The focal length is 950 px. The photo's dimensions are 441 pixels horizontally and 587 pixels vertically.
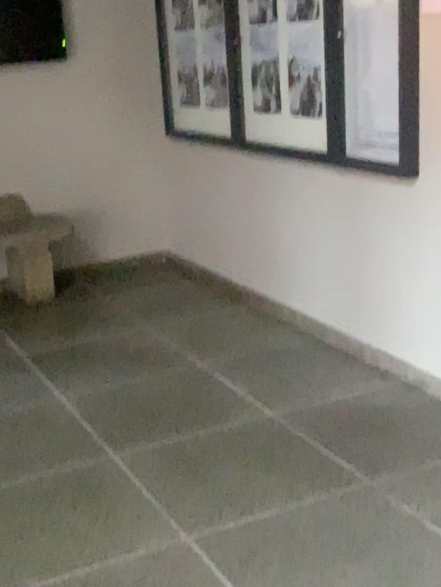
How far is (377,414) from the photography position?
3789 mm

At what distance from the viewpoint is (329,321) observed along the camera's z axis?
15.2ft

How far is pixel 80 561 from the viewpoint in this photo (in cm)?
289

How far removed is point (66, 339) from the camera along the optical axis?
16.1 feet

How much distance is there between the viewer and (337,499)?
3.17 metres

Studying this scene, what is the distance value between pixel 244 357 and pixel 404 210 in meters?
1.06

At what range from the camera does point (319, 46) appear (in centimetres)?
427

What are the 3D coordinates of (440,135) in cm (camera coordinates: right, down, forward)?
(83, -60, 364)

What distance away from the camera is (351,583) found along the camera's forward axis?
2.70 m

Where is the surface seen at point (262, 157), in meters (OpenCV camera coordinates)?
(0.21, -0.70, 4.89)

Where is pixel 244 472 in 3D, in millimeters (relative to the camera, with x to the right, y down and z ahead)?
(85, 640, 3392)

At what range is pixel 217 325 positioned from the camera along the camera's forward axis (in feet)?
16.2

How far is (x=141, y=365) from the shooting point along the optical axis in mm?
4470
